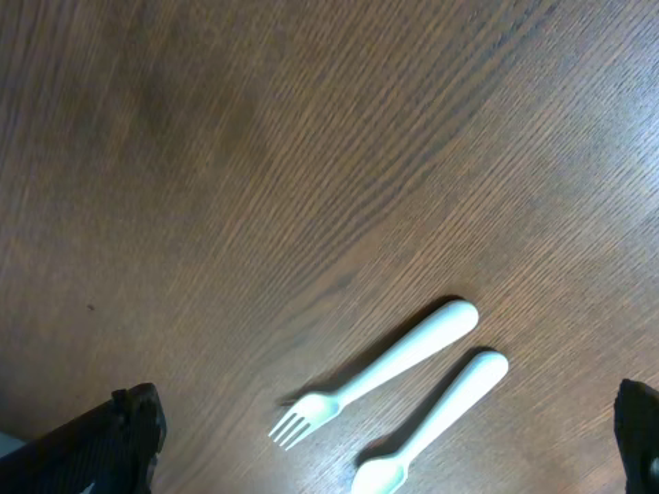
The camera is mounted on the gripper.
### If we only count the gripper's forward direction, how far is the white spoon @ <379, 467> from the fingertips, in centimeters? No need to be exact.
14cm

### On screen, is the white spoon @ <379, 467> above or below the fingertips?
below

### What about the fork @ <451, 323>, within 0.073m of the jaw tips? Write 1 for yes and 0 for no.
0

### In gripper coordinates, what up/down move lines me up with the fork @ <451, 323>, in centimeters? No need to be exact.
down: 7cm

